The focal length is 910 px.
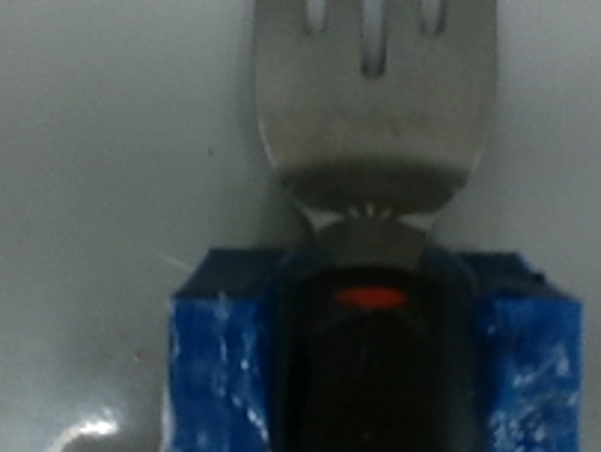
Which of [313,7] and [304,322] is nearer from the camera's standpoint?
[304,322]

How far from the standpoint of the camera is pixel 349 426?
0.345 ft

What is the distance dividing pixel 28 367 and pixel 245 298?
0.208 ft

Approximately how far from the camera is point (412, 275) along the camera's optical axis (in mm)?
124

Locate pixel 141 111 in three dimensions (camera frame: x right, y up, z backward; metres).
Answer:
(-0.028, 0.020, -0.161)

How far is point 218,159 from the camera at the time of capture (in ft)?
0.520

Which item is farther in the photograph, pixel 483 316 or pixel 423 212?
pixel 423 212

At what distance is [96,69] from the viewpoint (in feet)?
0.536

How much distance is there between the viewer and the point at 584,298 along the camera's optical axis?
0.494 feet

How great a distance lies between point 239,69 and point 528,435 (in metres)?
0.086

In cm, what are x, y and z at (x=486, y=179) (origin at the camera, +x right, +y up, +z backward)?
(3.2, 0.8, -15.5)

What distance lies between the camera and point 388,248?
134mm

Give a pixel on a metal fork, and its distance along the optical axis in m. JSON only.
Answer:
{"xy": [367, 49], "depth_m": 0.161}

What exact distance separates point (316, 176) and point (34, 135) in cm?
5.2

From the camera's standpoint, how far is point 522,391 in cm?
10.4

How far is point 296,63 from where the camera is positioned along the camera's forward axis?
0.158 meters

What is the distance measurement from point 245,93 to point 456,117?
0.037 meters

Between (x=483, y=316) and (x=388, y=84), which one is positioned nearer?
(x=483, y=316)
